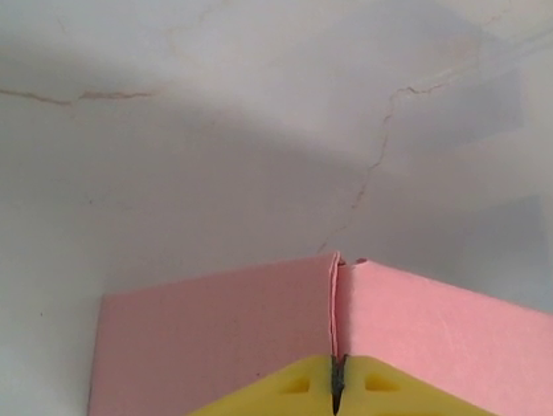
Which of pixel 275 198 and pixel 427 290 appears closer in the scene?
pixel 427 290

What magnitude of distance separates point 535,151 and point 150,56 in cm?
38.1

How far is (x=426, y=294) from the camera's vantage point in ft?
0.406

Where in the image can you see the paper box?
[461, 339]

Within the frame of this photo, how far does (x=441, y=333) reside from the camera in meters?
0.125

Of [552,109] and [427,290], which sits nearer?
[427,290]

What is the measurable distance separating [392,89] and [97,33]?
0.181 metres

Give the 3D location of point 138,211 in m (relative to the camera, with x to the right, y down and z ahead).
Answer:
(-0.047, 0.001, 0.185)

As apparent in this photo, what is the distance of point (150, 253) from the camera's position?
0.185 metres

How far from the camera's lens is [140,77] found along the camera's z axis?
19.5 cm

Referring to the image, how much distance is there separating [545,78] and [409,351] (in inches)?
19.64

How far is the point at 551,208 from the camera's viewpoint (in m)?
0.452

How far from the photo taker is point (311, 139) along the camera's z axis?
0.252 metres

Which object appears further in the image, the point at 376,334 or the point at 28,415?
the point at 28,415

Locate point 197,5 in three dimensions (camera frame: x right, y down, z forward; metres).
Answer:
(-0.033, -0.085, 0.220)

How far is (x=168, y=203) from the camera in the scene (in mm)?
194

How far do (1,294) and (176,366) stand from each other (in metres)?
0.056

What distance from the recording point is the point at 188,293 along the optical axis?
139 millimetres
